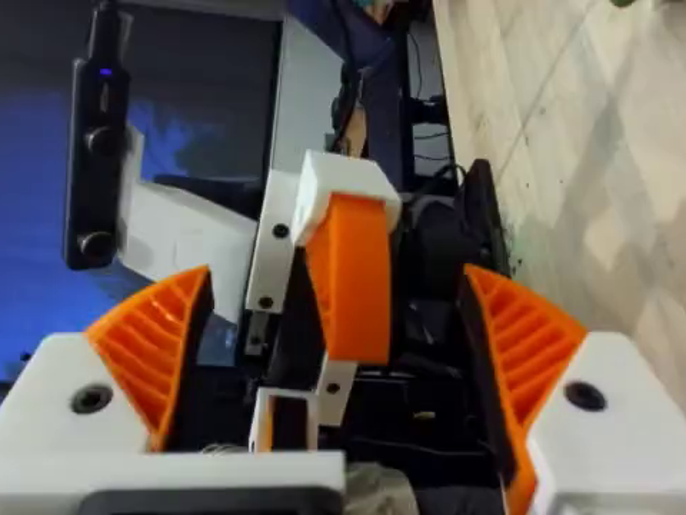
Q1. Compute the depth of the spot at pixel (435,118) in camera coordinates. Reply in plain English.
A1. Close to 94.5cm.

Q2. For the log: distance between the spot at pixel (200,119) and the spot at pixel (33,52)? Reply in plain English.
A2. Roughly 93.4cm.

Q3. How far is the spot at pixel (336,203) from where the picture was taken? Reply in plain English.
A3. About 18.7cm.

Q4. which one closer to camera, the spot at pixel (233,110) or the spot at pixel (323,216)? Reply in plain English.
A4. That would be the spot at pixel (323,216).

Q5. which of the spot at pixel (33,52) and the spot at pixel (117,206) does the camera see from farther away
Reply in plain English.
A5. The farther one is the spot at pixel (33,52).

